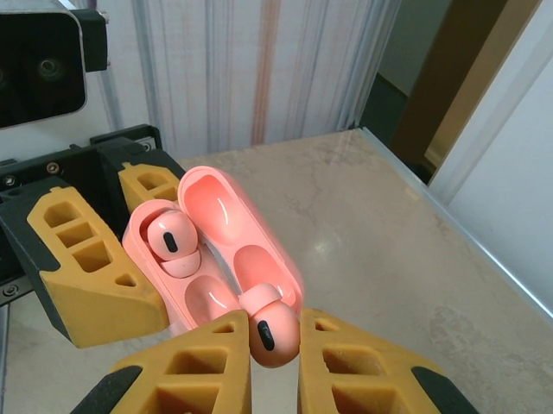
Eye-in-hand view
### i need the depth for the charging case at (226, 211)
That's 4.6 in.

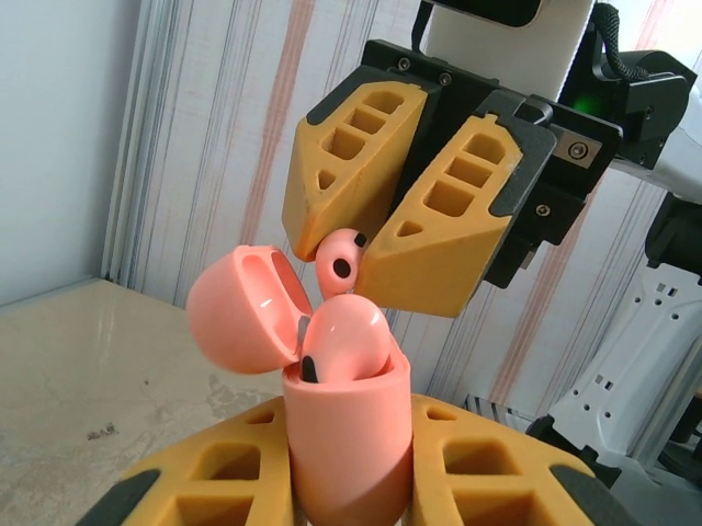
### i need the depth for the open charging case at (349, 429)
That's 2.4 in.

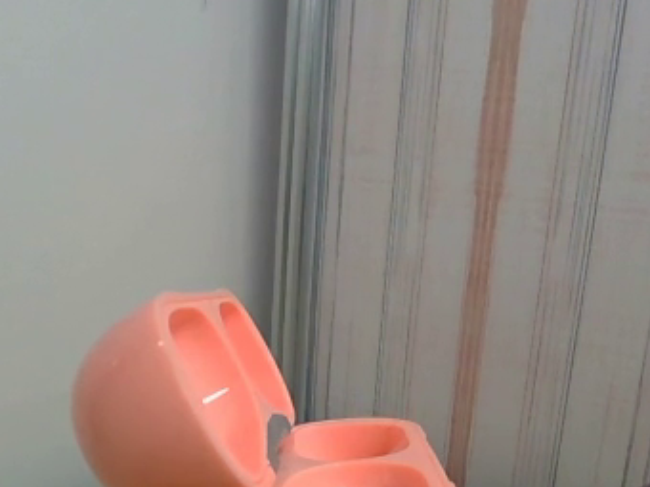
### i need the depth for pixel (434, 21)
That's 33.8 in.

